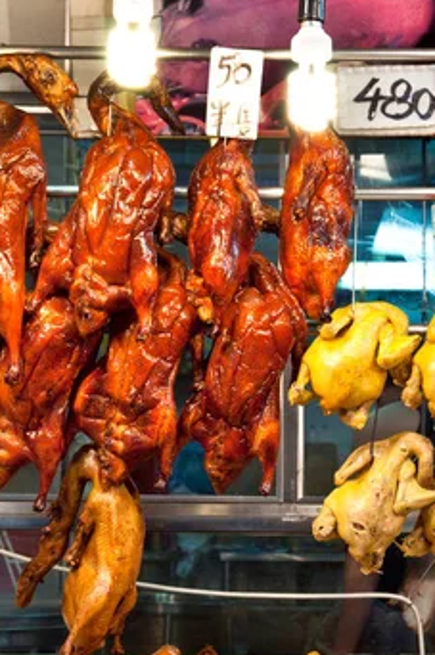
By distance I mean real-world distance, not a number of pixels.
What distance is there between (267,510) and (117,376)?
5.84ft

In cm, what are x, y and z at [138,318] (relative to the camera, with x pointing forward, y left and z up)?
(332, 17, 2)

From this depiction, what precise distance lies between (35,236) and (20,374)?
1.07 feet

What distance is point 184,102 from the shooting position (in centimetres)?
502

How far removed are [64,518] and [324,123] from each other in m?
1.09

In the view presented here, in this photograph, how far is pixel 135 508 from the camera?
351cm

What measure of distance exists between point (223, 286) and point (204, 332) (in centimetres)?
14

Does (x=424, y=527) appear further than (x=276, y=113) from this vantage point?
No

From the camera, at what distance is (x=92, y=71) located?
5033 mm

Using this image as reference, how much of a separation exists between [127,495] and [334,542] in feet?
6.48

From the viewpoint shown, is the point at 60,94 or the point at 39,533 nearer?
the point at 60,94

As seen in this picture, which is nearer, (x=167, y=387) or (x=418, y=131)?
(x=167, y=387)

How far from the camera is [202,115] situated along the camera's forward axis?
16.4 ft

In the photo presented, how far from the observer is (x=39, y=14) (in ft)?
17.0

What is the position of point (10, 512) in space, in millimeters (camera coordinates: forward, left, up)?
(4989, 669, -598)

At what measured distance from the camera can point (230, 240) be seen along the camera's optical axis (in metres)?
3.35

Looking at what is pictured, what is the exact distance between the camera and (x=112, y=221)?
329cm

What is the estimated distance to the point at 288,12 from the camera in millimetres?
5074

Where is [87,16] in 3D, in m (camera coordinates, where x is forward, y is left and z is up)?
(5.04, 0.42, 1.00)

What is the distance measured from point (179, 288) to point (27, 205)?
378mm

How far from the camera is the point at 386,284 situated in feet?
17.7
